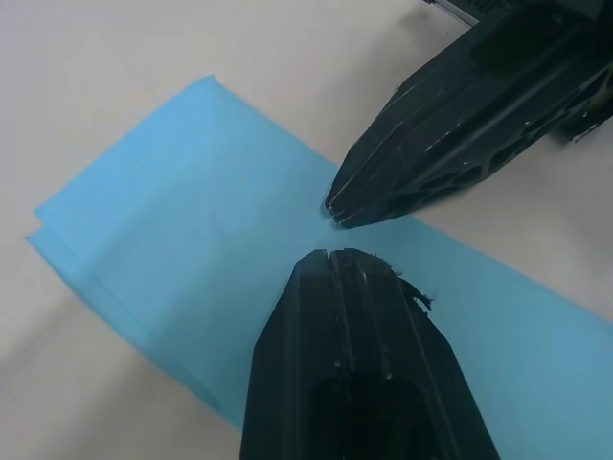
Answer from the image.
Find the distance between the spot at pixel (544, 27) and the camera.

Around 3.1 inches.

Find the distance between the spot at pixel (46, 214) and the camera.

Around 4.1 inches.

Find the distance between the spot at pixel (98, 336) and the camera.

Around 3.6 inches.

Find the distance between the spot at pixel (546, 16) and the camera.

Around 3.1 inches.

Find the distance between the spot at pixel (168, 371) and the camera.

Around 3.4 inches.

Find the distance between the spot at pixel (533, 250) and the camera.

Around 4.0 inches.

